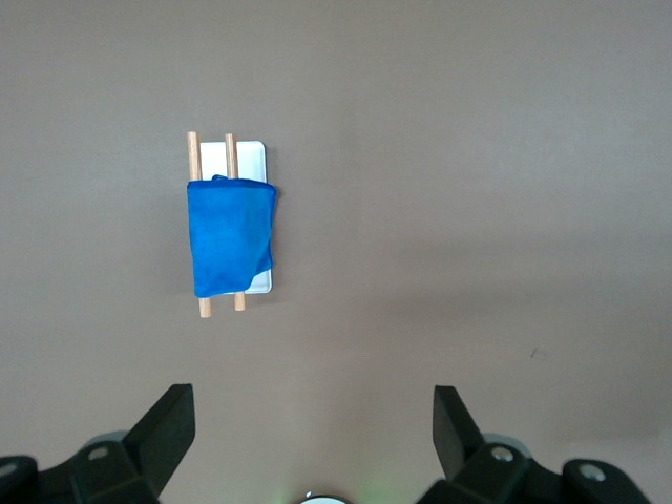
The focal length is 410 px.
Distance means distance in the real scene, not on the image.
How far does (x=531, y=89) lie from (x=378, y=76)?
0.245m

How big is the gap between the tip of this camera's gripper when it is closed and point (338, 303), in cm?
51.6

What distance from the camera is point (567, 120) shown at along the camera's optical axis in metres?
0.647

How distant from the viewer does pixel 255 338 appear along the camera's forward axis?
684mm

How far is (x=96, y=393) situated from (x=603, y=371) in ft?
2.892

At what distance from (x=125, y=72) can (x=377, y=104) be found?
0.390m

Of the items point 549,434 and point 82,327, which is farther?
point 549,434

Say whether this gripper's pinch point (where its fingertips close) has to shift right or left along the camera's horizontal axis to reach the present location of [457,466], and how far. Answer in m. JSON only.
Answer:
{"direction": "right", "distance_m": 0.046}

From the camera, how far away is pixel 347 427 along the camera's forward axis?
28.01 inches

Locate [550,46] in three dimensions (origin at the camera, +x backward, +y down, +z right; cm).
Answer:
(-63.0, -32.8, 33.0)

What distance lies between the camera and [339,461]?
720 millimetres

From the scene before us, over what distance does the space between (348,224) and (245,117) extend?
0.232 metres

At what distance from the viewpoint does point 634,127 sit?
652mm

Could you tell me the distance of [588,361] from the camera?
708 millimetres

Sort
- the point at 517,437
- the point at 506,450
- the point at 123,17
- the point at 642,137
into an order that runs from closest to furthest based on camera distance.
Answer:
the point at 506,450 < the point at 123,17 < the point at 642,137 < the point at 517,437

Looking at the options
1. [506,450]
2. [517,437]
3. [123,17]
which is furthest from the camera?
[517,437]

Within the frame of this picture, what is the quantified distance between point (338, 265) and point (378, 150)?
0.638 ft

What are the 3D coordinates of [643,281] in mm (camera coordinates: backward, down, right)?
(-690, 44, 520)

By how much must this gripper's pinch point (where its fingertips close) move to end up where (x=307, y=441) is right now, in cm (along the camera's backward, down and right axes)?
(-54.9, 26.3, -4.6)

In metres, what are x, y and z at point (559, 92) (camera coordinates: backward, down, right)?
(-0.641, -0.260, 0.349)

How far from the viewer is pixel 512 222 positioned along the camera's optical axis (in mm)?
668

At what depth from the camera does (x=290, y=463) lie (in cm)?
71.8

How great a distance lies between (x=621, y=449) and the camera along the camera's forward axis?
0.734 meters

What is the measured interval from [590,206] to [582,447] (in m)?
0.436

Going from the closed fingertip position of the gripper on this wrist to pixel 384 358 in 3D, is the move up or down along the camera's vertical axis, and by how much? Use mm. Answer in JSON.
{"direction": "down", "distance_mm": 112}

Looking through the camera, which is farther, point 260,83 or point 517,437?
point 517,437

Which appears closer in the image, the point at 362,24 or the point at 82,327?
the point at 362,24
